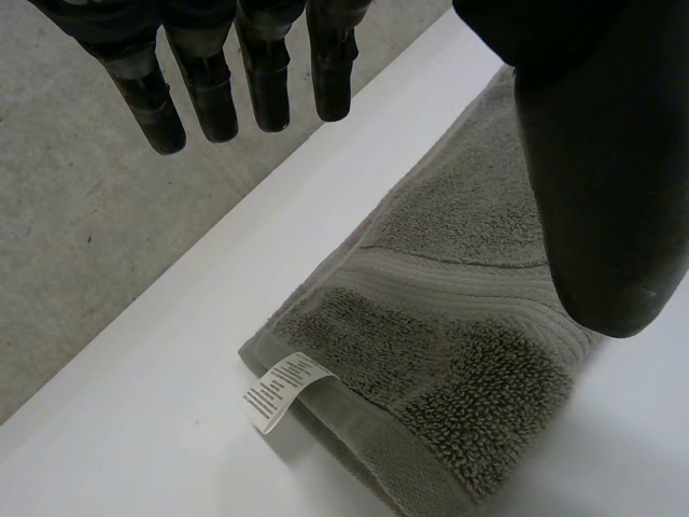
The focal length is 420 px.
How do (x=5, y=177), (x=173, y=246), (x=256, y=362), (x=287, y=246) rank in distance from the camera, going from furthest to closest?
(x=173, y=246) → (x=5, y=177) → (x=287, y=246) → (x=256, y=362)

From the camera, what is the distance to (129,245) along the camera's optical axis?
1.928 ft

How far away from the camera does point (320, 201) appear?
1.490ft

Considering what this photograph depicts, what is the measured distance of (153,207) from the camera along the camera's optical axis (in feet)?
1.962

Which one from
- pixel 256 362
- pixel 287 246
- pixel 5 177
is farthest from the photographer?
pixel 5 177

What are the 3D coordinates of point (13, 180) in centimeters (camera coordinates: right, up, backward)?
(-40.3, 9.9, -50.8)

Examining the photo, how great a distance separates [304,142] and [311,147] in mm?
61

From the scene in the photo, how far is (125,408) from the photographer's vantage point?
0.343 m

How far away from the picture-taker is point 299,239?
406 millimetres

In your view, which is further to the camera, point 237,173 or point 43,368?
point 237,173

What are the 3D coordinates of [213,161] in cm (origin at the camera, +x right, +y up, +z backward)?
(-19.9, 15.2, -63.6)

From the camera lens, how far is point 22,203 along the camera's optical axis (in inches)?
20.29

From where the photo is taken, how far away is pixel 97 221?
0.563m

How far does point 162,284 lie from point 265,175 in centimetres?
23.7

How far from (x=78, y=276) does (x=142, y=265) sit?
80mm

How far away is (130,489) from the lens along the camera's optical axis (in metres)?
0.259

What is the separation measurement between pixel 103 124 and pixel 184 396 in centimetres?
42.3

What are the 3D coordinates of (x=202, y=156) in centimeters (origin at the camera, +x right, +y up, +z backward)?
(-21.2, 15.7, -62.6)

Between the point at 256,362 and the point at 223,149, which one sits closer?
the point at 256,362

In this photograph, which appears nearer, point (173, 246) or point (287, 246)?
point (287, 246)

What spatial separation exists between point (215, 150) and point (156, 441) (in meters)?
0.461

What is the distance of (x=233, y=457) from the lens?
0.763 feet

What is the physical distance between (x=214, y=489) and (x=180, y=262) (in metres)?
0.435
